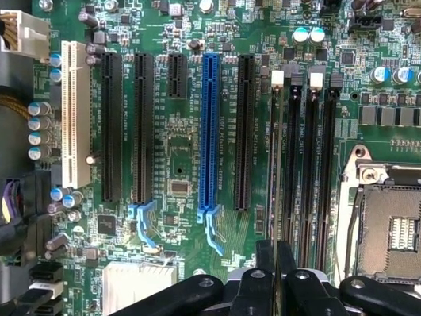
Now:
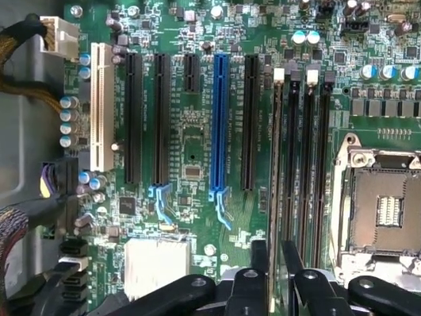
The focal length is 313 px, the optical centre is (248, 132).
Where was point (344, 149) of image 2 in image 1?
[352, 163]
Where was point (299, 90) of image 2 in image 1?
[300, 95]
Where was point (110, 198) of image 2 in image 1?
[87, 217]
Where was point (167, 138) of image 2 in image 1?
[151, 149]
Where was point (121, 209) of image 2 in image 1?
[100, 228]
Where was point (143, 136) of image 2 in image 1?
[124, 147]
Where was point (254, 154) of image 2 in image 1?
[250, 168]
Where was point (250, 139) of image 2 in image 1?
[244, 151]
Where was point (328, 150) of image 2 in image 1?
[334, 164]
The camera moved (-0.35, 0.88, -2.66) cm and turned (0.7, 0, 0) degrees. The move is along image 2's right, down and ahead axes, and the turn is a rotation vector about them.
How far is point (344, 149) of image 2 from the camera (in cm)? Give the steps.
Same point in image 1: (352, 163)
Lens distortion: small
Corrected for the turn = (352, 163) rotated by (-0.7, 0, 0) degrees = (352, 167)
Disparity in y = 167 - 149 = 18 px
Pixels from centre = 167 - 132 = 35 px
Depth = (focal length * move down - pixels from centre * move ahead) / disparity = (313 * 0.88 - 35 * (-2.66)) / 18 = (275.44 - (-93.1)) / 18 = 368.54 / 18 = 20.5 cm
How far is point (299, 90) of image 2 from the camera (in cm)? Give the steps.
Same point in image 1: (300, 95)
Lens distortion: small
Corrected for the turn = (300, 95) rotated by (-0.7, 0, 0) degrees = (300, 99)
Disparity in y = 99 - 90 = 9 px, too small to triangulate
Depth ≈ 20.4 cm
